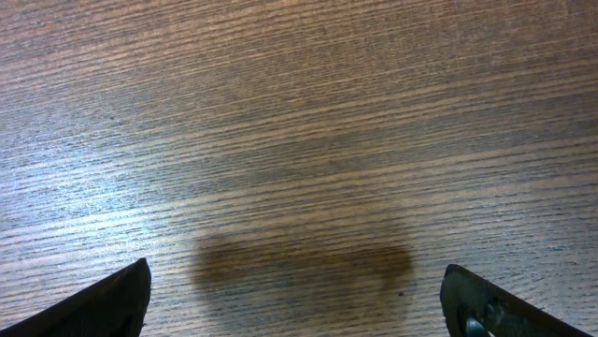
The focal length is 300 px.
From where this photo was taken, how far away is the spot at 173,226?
4.5 in or so.
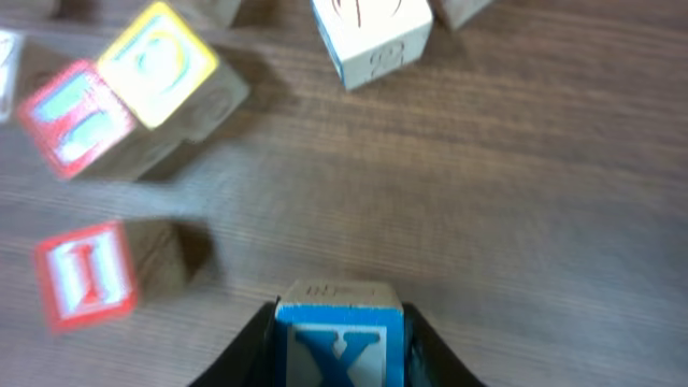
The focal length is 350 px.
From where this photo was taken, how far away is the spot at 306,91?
5.2 in or so.
